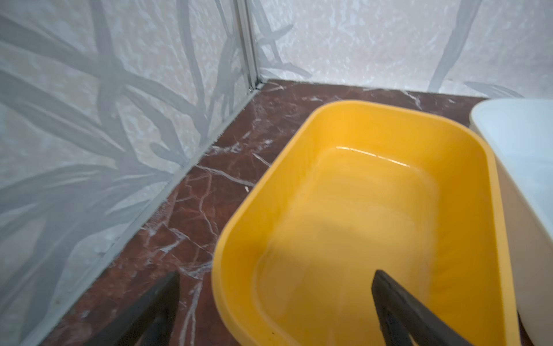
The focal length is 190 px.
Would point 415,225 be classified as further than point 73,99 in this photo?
No

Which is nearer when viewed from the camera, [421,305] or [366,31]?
[421,305]

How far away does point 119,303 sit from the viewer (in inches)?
7.08

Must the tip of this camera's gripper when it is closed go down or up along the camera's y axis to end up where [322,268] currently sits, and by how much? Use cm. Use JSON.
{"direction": "down", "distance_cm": 3.1}

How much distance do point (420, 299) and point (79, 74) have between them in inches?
15.32

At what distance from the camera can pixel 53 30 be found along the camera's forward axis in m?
0.189

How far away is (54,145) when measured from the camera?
0.678ft

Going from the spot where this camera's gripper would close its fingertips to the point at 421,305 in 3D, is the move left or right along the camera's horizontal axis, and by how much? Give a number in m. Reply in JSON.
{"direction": "right", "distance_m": 0.053}

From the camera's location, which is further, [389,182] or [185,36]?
[185,36]

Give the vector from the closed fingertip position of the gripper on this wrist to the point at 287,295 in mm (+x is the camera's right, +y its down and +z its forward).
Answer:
(11, 48, 71)

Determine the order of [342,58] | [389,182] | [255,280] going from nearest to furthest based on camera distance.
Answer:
1. [255,280]
2. [389,182]
3. [342,58]

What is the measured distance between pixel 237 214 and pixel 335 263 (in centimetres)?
10.2

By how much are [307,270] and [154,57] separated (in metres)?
0.334

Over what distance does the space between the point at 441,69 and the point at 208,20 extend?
1.437 ft

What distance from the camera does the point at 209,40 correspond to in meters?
0.366

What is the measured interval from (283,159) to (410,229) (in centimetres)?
14.1

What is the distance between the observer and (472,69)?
340mm

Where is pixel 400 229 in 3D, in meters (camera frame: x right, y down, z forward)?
(0.124, 0.053, 0.192)

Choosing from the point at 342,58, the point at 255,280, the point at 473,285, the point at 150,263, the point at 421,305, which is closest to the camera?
the point at 421,305

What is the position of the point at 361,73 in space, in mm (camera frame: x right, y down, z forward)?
(184, -197, 413)

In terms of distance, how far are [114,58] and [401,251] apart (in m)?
0.378

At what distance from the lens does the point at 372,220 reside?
7.92 inches

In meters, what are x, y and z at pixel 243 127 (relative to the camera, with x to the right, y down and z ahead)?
(-0.056, -0.073, 0.340)

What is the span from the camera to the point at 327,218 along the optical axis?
208 mm

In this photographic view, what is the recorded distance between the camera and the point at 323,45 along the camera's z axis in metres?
0.406

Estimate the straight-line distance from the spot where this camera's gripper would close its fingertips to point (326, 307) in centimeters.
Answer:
9.3

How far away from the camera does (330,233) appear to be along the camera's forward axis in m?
0.197
